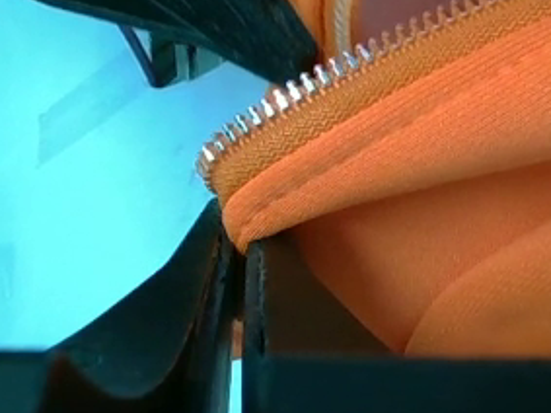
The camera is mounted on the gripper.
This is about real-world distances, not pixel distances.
The vector from the spot at pixel <359, 112> to the spot at pixel <127, 283> has a length of 36 cm.
For the spot at pixel <71, 275> versus the spot at pixel <234, 156>, the deeper object is the spot at pixel <71, 275>.
Of the spot at pixel <150, 184> and the spot at pixel <359, 112>, the more distant from the viewpoint is the spot at pixel <150, 184>.
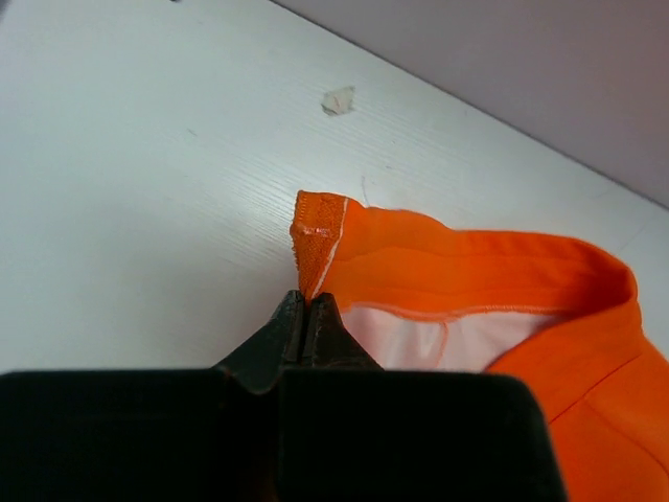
The vector from the spot at pixel <577, 374> to the spot at pixel <591, 450> has a length of 6 cm.
Of the spot at pixel <567, 400> and the spot at pixel <530, 22>, the more distant from the viewpoint is the spot at pixel <567, 400>.
